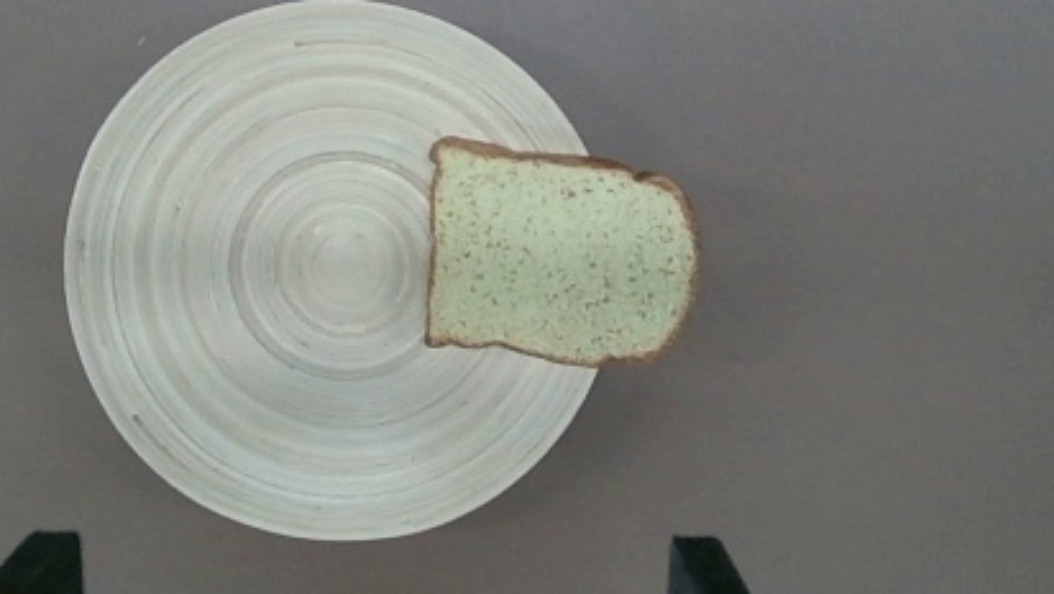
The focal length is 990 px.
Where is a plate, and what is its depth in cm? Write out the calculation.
Pixel: (249, 206)
Edges: (317, 1), (336, 538)
Apparent span = √((336 - 317)² + (538 - 1)²) = 537 px
Real span ≈ 29.9 cm
Distance = focal length × real span / apparent span = 990 × 29.9 / 537 = 55.1 cm
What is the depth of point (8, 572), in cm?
13.6
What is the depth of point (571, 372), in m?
0.54
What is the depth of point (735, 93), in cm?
55.8
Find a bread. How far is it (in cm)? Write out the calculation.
Pixel: (564, 257)
Edges: (434, 239), (697, 276)
Apparent span = √((697 - 434)² + (276 - 239)²) = 266 px
Real span ≈ 13.9 cm
Distance = focal length × real span / apparent span = 990 × 13.9 / 266 = 51.7 cm
